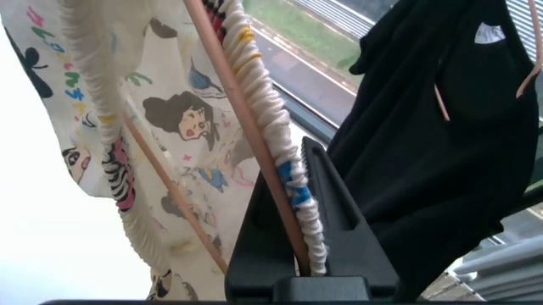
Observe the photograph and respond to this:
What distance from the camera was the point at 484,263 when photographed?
1127 mm

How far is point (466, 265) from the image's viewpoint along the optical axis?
1.216 meters

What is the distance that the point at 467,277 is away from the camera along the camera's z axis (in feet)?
3.943

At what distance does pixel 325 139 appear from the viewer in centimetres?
144.3

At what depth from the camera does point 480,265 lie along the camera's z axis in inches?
45.23

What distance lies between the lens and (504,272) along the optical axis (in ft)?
3.451

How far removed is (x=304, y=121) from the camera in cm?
147.7
